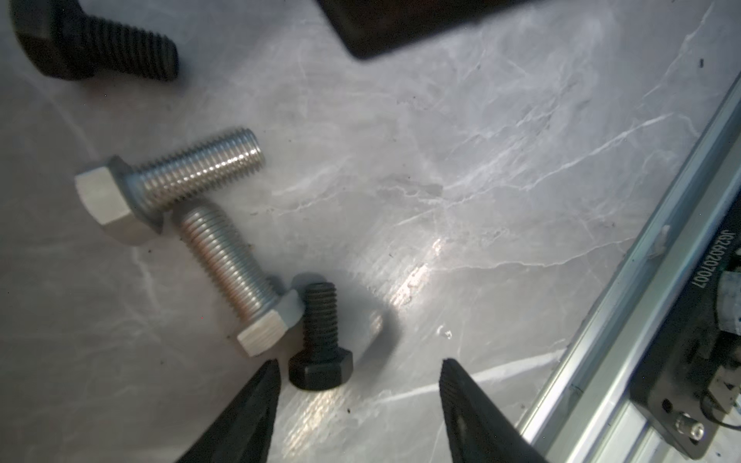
do i go right to grab the black screw at (x=320, y=348)?
A: No
B: Yes
A
is the silver screw at (x=236, y=272) on the gripper's right side
A: No
B: Yes
A
